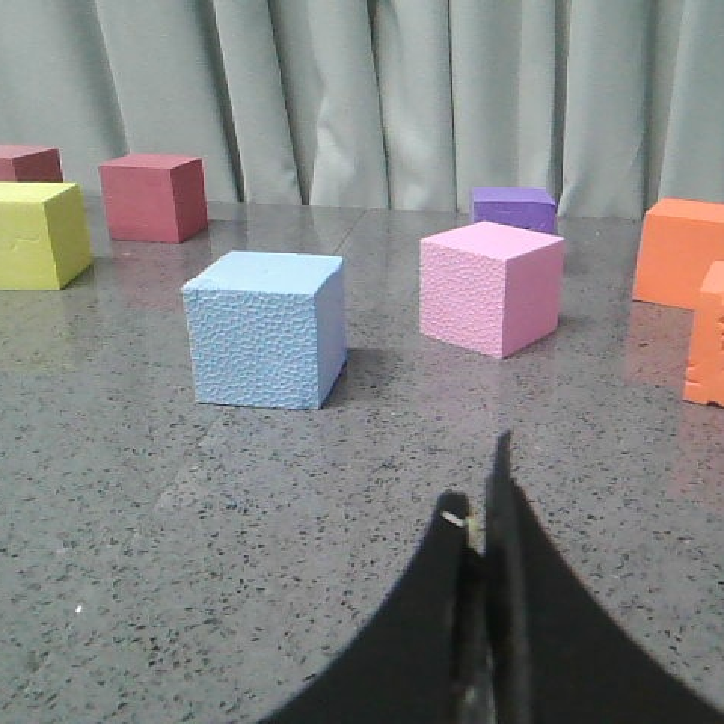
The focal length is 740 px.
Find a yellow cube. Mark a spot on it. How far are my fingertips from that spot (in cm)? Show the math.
Where the fingertips would meet: at (487, 548), depth ≈ 11.7 cm
Yellow cube: at (39, 225), depth ≈ 47.9 cm
Forward = object depth - fingertip depth = 47.9 - 11.7 = 36.2 cm
Right of the fingertips ≈ -27.7 cm
Down from the fingertips ≈ -10.8 cm
Straight-line distance = sqrt(forward^2 + right^2 + down^2) = sqrt(36.2^2 + (-27.7)^2 + (-10.8)^2) = 46.8 cm
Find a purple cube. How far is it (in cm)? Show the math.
Location: (522, 207)
Opposite edges: (471, 210), (555, 210)
Span in pixels = 555 - 471 = 84 px
Real span ≈ 6.1 cm
Distance from the camera = focal length * real span / span in pixels = 740 * 6.1 / 84 = 53.7 cm
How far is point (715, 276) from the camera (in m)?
0.377
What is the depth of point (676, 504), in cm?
29.4
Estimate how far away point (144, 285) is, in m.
0.512
